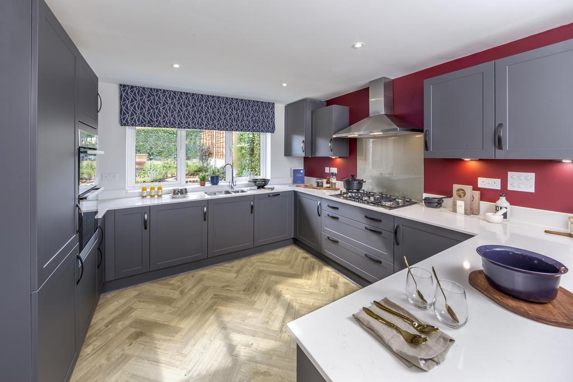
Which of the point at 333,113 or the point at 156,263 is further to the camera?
the point at 333,113

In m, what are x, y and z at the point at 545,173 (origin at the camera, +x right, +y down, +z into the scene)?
(2.05, -0.14, 2.04)

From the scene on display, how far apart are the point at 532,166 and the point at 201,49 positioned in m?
2.96

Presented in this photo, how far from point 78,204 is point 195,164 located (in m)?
2.36

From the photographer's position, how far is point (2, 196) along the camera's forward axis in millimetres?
1067

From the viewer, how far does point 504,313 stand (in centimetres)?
90

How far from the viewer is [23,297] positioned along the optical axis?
111 cm

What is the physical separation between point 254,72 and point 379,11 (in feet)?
4.98

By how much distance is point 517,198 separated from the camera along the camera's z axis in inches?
86.9

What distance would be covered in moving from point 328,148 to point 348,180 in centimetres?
70

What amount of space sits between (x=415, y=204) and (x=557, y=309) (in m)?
2.06

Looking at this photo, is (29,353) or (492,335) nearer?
(492,335)

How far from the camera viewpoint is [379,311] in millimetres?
879

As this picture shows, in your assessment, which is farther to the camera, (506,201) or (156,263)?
(156,263)

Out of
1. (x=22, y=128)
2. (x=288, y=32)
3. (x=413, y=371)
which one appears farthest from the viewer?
(x=288, y=32)

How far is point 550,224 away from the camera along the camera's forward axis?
6.62 ft

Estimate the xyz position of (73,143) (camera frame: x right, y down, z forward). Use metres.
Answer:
(-1.34, -0.30, 1.62)

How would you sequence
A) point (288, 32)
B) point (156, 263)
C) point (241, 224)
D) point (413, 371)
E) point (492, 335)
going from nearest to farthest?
1. point (413, 371)
2. point (492, 335)
3. point (288, 32)
4. point (156, 263)
5. point (241, 224)

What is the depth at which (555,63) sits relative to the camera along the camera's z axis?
66.3 inches

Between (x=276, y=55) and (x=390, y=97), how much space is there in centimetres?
156

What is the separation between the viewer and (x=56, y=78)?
1341mm

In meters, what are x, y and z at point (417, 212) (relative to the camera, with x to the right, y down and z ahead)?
(1.27, 0.21, 2.50)

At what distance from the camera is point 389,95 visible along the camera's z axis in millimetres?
3143
